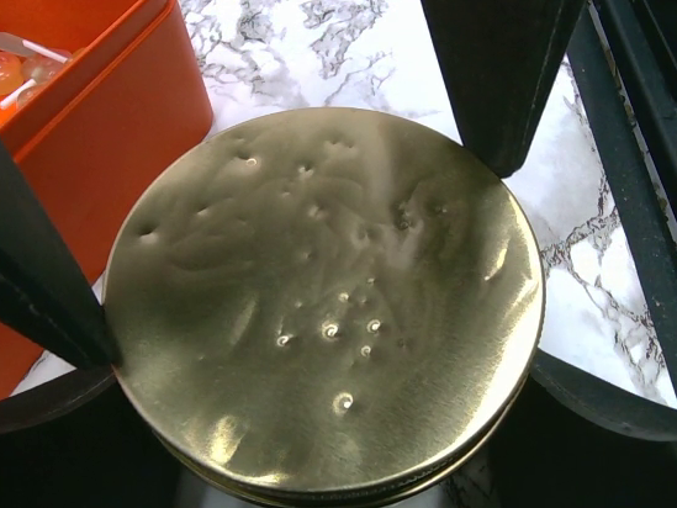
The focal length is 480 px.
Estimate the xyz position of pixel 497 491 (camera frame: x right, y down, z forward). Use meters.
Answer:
(0.041, 0.061, 0.120)

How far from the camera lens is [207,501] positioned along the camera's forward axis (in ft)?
0.418

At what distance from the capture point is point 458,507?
12.4cm

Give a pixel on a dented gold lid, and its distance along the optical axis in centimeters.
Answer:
(334, 321), 8.2 centimeters

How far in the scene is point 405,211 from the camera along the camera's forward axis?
9.4 cm

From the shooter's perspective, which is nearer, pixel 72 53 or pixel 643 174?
pixel 643 174

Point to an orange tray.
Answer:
(100, 111)

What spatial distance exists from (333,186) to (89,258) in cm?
10.4

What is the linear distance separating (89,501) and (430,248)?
74 millimetres

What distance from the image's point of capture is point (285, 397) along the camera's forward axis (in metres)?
0.076

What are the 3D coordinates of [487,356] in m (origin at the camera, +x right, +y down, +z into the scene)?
(0.025, 0.017, 0.078)

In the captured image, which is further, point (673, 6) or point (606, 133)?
point (673, 6)

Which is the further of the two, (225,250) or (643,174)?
(643,174)

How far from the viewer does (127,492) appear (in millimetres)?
96

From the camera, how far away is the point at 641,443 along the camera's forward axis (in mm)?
57

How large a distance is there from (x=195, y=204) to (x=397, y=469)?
0.062m

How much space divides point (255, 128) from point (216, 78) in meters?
0.137

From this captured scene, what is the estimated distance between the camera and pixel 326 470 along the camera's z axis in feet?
0.230

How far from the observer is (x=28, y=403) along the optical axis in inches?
3.25
